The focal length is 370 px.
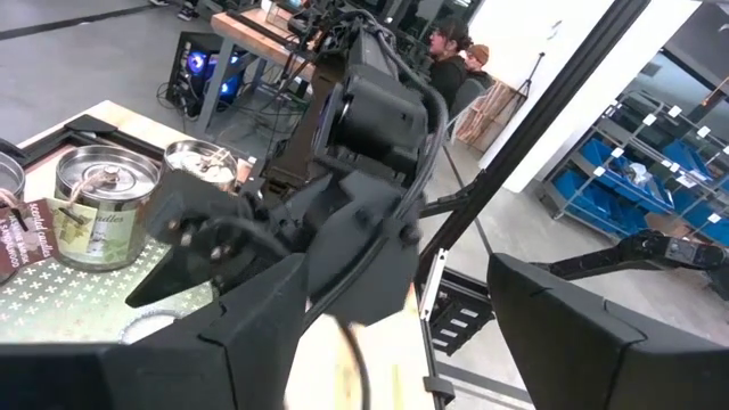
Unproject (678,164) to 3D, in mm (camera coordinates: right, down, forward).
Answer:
(3464, -494, 4059)

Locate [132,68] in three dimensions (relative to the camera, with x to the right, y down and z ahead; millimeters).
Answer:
(-1779, -1064, 2773)

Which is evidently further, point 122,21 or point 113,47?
point 122,21

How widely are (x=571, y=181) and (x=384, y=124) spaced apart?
193.77 inches

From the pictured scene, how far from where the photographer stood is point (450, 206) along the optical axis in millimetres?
740

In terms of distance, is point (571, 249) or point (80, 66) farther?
point (571, 249)

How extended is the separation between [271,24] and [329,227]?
225.6 centimetres

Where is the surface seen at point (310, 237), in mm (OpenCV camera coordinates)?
(-31, 16, 202)

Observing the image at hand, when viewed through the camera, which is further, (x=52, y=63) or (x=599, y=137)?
(x=599, y=137)

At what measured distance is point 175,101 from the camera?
2.598m

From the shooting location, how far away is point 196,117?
2.576 m

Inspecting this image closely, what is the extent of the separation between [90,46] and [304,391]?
332.9 centimetres

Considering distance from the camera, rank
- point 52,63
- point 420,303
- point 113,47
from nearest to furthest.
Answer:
1. point 420,303
2. point 52,63
3. point 113,47

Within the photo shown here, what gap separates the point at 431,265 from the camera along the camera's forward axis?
820 millimetres

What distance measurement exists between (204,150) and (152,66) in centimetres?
315.8

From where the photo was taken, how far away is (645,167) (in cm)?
419.5

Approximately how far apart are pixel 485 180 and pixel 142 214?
1.795 ft

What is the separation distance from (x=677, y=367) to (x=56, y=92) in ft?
9.514

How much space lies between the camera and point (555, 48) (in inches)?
160.79

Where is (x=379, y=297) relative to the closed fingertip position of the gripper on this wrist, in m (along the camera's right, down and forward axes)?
(-0.003, 0.031, 0.098)

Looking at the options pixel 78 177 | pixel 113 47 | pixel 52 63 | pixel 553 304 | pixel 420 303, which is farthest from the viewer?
pixel 113 47

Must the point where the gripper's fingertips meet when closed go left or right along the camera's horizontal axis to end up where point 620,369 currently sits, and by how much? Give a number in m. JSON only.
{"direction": "right", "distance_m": 0.031}

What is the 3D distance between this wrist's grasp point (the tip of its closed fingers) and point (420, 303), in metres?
0.707

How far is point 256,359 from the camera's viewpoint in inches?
2.77

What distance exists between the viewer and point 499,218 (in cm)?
370.6

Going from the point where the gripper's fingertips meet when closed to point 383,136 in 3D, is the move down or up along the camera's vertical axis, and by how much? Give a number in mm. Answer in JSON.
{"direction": "up", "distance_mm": 62}

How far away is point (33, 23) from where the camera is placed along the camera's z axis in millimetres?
2598
